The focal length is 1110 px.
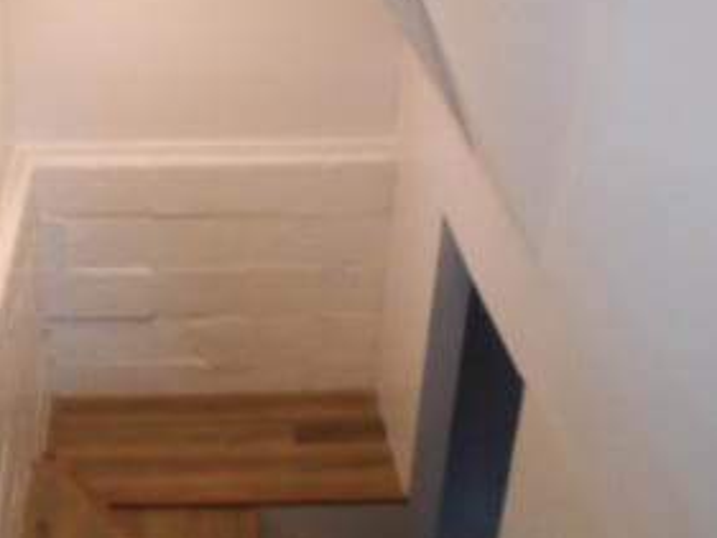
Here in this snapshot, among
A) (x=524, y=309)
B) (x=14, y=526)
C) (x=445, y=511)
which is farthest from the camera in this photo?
(x=445, y=511)

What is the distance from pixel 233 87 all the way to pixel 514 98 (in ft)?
7.66

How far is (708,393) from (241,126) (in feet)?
10.6

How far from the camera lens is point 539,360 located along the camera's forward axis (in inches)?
101

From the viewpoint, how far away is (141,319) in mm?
4954

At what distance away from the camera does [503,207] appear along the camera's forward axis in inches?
113

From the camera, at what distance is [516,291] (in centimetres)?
278

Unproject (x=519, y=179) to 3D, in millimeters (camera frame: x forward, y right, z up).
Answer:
(2533, 343, 189)

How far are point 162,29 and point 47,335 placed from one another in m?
1.45

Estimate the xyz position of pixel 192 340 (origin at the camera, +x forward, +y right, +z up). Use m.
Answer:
(5.05, -0.76, -0.33)

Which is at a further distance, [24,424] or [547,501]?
[24,424]

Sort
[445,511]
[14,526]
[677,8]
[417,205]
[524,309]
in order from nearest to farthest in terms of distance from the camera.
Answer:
[677,8] < [524,309] < [14,526] < [417,205] < [445,511]

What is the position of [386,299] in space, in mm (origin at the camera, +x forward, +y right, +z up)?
(5005, 117, -141)

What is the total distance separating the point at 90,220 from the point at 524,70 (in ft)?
8.85

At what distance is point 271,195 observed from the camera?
187 inches

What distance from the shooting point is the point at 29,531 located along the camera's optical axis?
148 inches

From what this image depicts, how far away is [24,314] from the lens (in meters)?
4.21

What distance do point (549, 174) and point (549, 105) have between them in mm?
144

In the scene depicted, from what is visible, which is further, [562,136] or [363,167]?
[363,167]

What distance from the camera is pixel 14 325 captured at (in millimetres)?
3868

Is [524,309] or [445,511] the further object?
[445,511]

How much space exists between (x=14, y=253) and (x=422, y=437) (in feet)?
5.78

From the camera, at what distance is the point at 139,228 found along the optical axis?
4719 mm
